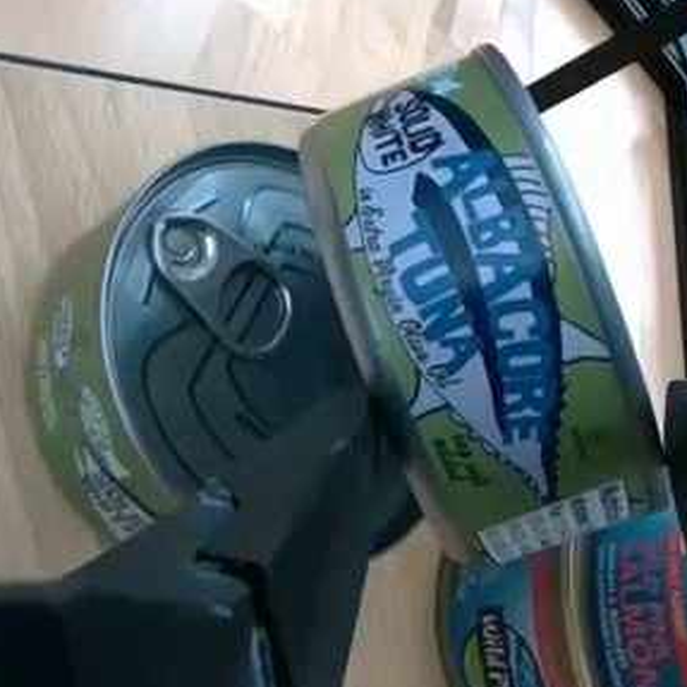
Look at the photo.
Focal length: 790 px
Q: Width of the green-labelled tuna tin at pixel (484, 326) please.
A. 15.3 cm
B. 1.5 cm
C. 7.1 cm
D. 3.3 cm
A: D. 3.3 cm
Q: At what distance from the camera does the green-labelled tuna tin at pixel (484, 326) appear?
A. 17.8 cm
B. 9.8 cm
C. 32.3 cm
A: B. 9.8 cm
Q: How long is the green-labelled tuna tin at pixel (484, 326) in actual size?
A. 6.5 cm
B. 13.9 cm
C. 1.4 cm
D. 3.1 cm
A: A. 6.5 cm
